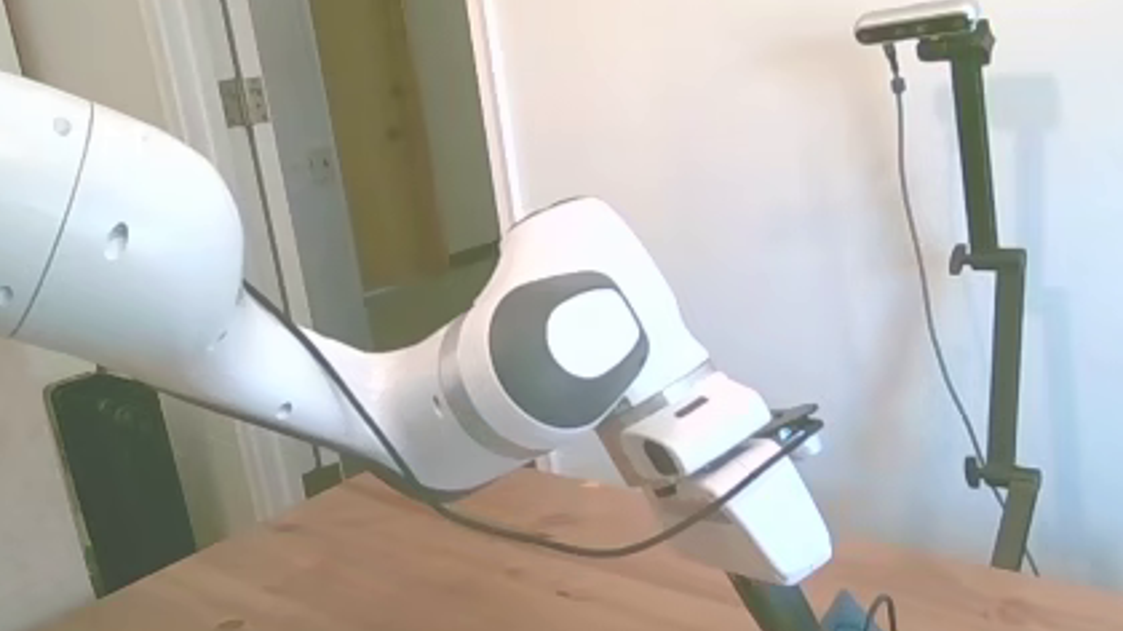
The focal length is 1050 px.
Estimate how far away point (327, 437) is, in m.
0.607
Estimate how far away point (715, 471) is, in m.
0.583
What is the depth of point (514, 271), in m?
0.602
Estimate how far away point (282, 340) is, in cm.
58.9
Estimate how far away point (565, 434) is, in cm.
57.1
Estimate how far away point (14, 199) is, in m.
0.406
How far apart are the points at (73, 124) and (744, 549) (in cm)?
40.8
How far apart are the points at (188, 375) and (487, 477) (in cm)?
18.9
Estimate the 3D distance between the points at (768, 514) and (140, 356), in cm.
32.9
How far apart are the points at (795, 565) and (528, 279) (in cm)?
21.6
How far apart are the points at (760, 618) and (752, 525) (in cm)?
13.8
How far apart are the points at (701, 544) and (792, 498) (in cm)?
12.1
